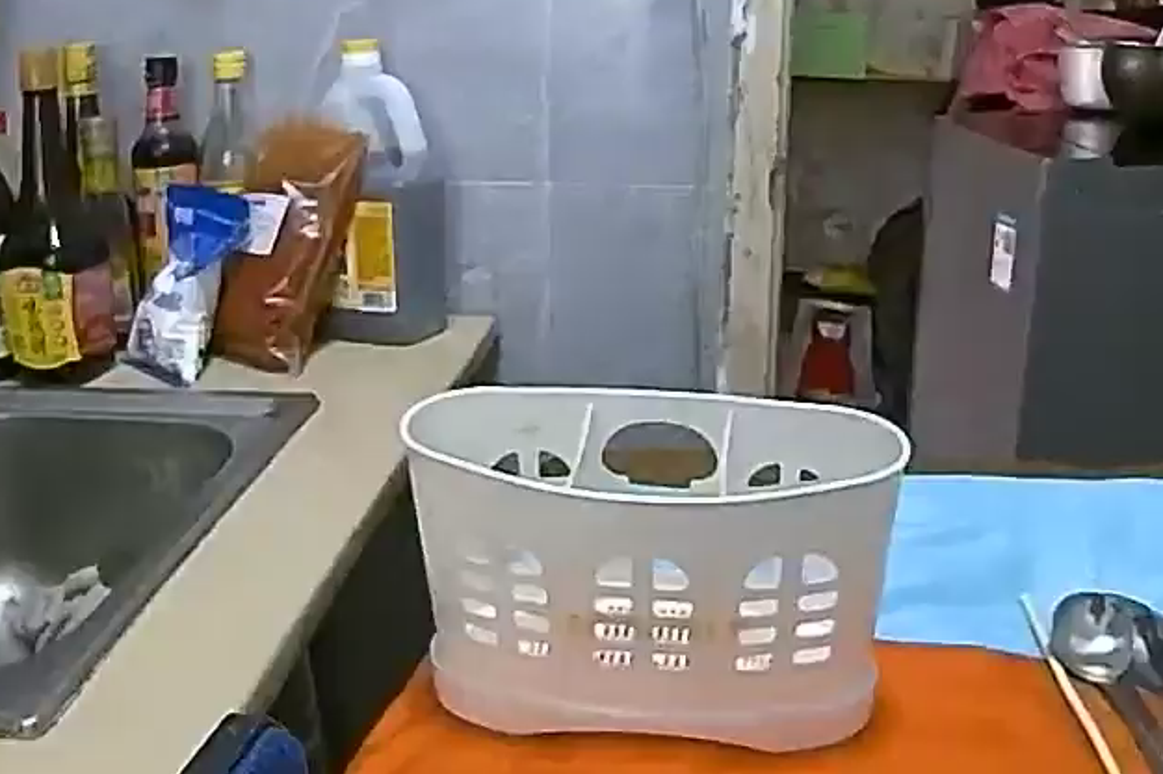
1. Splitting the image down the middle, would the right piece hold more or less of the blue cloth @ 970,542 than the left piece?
More
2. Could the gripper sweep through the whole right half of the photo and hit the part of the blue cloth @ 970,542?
Yes
